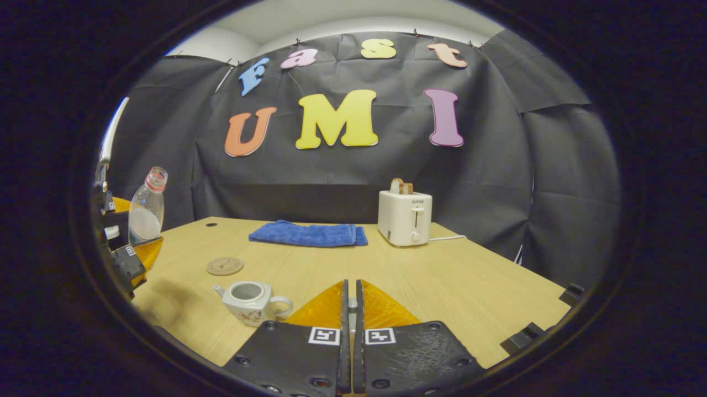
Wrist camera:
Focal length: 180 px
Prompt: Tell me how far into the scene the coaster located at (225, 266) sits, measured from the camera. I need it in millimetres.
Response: The depth is 290 millimetres.

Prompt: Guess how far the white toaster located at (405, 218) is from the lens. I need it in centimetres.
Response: Roughly 47.7 centimetres from the viewpoint.

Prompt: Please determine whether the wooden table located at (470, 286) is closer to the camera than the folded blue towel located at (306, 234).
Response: Yes

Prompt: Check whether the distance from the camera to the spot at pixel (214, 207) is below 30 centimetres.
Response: No

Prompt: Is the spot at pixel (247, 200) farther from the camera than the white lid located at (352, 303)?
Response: Yes

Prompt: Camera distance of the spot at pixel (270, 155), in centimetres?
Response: 72.5 centimetres.

